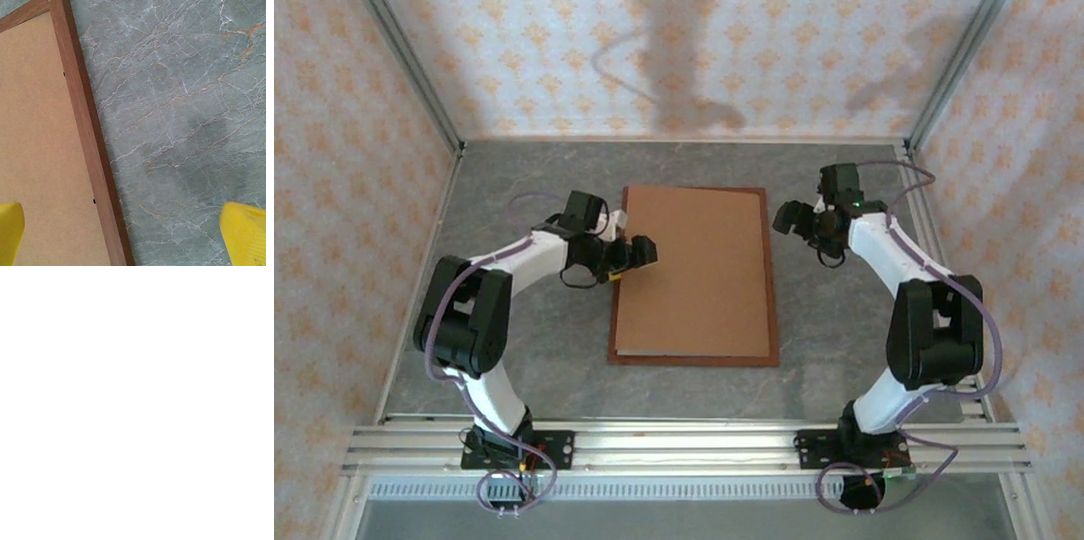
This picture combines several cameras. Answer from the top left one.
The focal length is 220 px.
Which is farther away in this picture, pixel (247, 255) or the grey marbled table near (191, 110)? The grey marbled table near (191, 110).
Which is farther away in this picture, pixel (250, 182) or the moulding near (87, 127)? The moulding near (87, 127).
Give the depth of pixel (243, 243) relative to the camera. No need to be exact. 8 cm.
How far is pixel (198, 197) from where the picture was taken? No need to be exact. 18 cm.
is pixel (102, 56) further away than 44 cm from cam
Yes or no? No.
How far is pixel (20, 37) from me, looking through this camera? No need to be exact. 22 cm.
